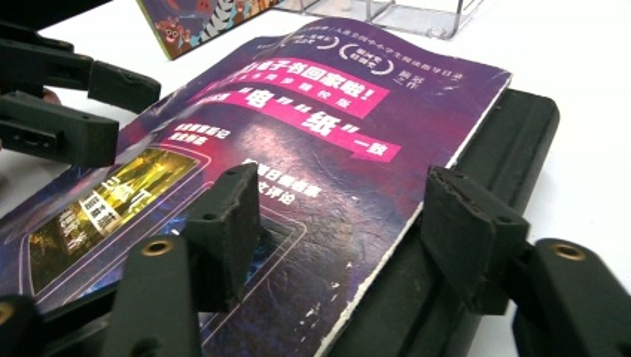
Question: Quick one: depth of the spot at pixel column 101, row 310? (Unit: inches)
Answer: roughly 2.5 inches

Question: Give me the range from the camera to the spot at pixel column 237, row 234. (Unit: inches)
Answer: roughly 2.9 inches

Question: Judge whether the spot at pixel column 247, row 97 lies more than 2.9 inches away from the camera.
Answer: yes

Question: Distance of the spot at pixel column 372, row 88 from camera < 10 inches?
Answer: yes

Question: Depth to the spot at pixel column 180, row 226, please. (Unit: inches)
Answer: roughly 3.8 inches

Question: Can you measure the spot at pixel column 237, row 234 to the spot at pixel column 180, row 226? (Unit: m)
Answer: roughly 0.033 metres

